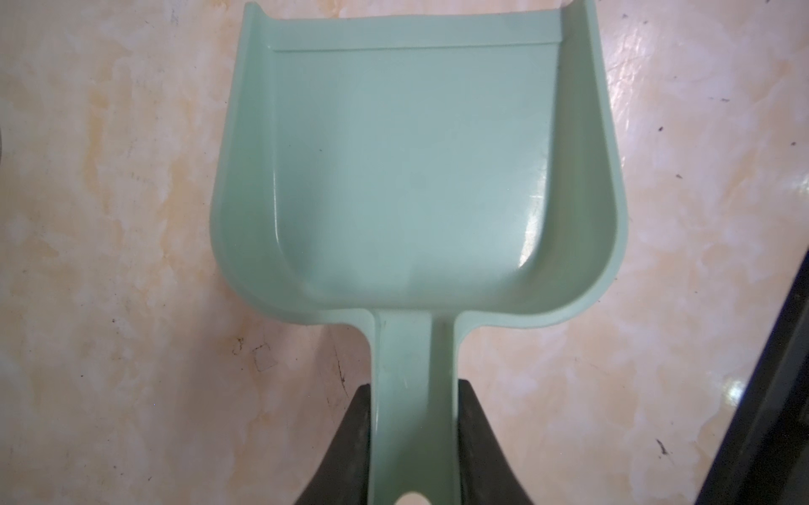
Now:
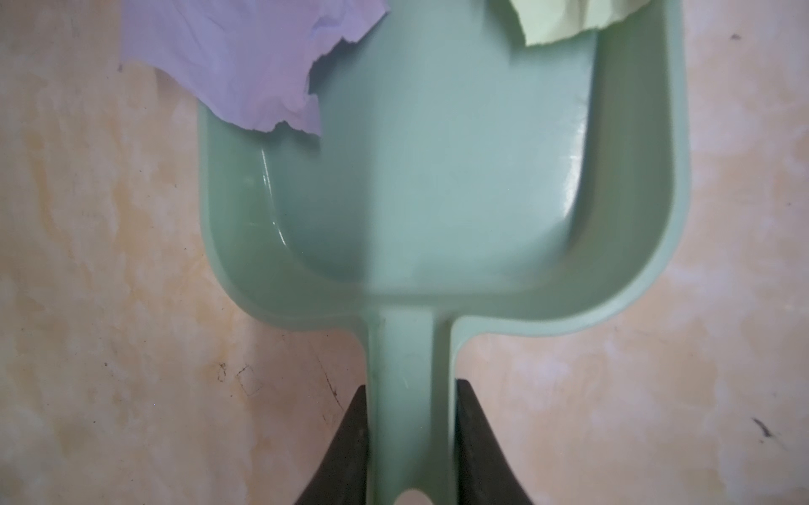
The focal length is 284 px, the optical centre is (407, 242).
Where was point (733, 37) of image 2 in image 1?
[677, 175]
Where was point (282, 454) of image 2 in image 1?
[279, 430]
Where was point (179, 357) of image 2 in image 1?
[197, 326]
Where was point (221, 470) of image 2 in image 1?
[212, 439]
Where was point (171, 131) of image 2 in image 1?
hidden
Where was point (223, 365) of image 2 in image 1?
[241, 339]
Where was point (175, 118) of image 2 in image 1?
hidden
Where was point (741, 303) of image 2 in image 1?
[659, 354]
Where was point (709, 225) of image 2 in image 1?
[647, 296]
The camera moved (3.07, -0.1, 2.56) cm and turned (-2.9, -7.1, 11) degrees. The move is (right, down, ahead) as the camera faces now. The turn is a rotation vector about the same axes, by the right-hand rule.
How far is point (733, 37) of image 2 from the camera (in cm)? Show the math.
Match in image 1: (677, 175)
Lens distortion: small, but non-square pixels can throw off triangulation
Depth by eye ≈ 8.4 cm
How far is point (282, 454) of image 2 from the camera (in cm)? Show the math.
Match in image 1: (279, 430)
Lens distortion: small, but non-square pixels can throw off triangulation
Depth by eye ≈ 14.0 cm
